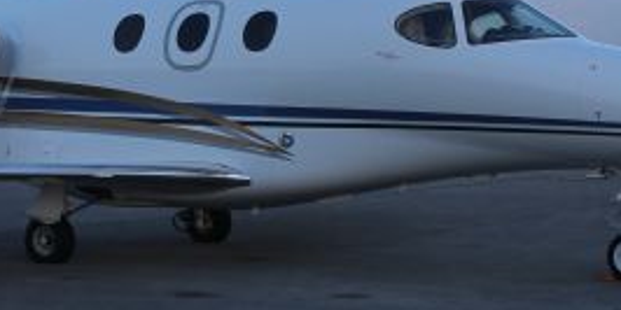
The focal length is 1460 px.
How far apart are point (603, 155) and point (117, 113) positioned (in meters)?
4.86

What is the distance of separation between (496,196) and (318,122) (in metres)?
8.98

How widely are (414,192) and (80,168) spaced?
10.0 m

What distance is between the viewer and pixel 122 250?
50.5 ft

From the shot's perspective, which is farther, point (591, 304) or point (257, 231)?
point (257, 231)

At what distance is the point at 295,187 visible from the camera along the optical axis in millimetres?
13598

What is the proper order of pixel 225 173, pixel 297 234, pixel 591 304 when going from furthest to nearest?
pixel 297 234 > pixel 225 173 > pixel 591 304

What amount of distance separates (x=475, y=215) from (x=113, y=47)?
6243mm

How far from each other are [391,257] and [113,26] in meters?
3.69

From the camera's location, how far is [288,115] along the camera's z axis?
44.6ft

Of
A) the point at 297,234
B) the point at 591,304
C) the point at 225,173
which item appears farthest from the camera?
the point at 297,234

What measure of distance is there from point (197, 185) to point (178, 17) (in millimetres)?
1893

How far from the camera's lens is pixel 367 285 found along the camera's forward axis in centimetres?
1253

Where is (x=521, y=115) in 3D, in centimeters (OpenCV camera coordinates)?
(180, -34, 1266)

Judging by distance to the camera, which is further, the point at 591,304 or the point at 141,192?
the point at 141,192

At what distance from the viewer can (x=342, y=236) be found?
16447 millimetres

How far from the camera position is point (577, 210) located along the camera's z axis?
19768 millimetres

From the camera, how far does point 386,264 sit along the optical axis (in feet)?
46.1

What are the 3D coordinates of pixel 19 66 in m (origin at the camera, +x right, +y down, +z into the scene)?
(-3.11, -0.95, 15.37)

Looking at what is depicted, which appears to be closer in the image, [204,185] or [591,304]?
[591,304]

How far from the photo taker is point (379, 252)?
1501 cm

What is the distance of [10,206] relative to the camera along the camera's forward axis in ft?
67.3

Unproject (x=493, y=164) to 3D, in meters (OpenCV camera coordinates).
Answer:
(1.61, 0.08, 13.09)
